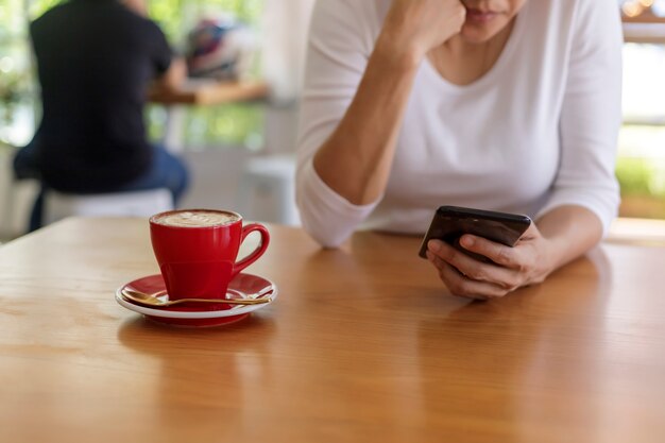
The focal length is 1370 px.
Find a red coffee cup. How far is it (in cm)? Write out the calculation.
Pixel: (202, 250)
Endpoints: (155, 256), (269, 241)
Size in the image = sqrt((269 - 155)^2 + (256 - 241)^2) = 115 px
True size ≈ 10.9 cm
Depth = focal length * true size / size in the image = 1370 * 10.9 / 115 = 129.9 cm
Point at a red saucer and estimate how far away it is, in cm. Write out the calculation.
Pixel: (199, 311)
Endpoints: (120, 303), (275, 296)
Size in the image = sqrt((275 - 120)^2 + (303 - 296)^2) = 155 px
True size ≈ 14.8 cm
Depth = focal length * true size / size in the image = 1370 * 14.8 / 155 = 130.8 cm
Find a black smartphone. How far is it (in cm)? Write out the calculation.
Pixel: (475, 225)
Endpoints: (427, 229), (530, 223)
Size in the image = sqrt((530 - 427)^2 + (229 - 223)^2) = 103 px
True size ≈ 10.4 cm
Depth = focal length * true size / size in the image = 1370 * 10.4 / 103 = 138.3 cm
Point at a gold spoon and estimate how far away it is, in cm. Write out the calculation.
Pixel: (165, 303)
Endpoints: (122, 295), (271, 300)
Size in the image = sqrt((271 - 122)^2 + (300 - 295)^2) = 149 px
True size ≈ 14.5 cm
Depth = focal length * true size / size in the image = 1370 * 14.5 / 149 = 133.3 cm
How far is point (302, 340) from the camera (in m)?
1.278
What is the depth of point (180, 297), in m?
1.328
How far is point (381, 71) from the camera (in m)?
1.610
